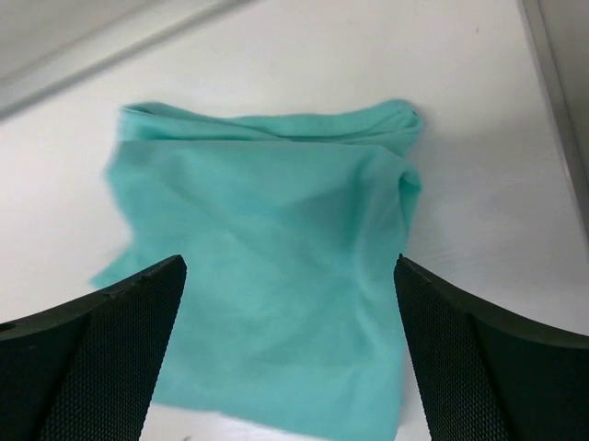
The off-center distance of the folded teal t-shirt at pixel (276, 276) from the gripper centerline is 13 mm left.
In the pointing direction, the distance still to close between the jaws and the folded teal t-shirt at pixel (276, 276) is 50 mm.
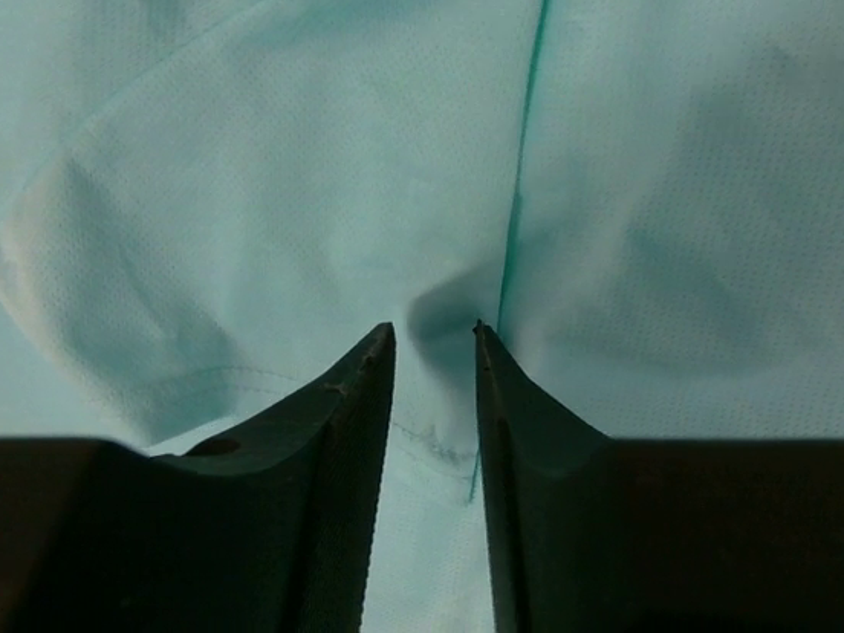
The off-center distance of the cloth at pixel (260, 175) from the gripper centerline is 46 mm left.
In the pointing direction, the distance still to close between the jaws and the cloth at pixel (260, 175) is 38 mm.
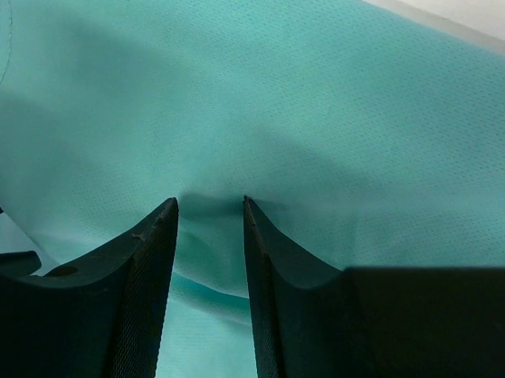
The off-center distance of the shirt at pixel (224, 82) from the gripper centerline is 6 mm right.
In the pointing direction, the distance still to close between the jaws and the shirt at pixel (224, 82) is 32 mm.
